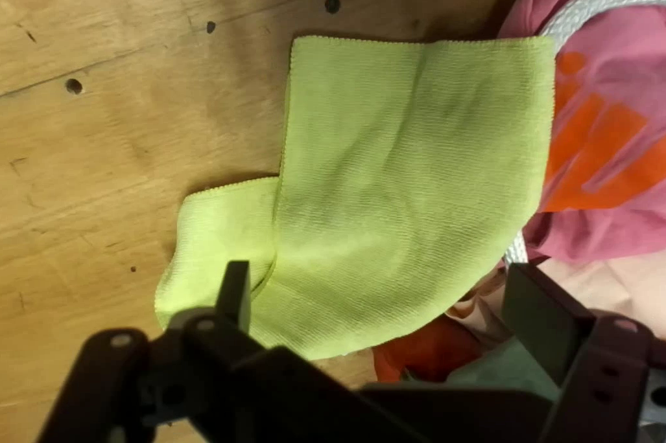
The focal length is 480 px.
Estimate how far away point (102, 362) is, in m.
0.100
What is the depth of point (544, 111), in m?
0.223
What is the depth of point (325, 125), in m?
0.298
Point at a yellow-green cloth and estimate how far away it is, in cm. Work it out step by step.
Location: (404, 177)
Edges: (187, 197), (539, 199)
Apparent size = sqrt((539 - 187)**2 + (199 - 197)**2) = 352 px
Physical size ~ 20.0 cm
Depth = focal length * physical size / apparent size = 480 * 20.0 / 352 = 27.3 cm
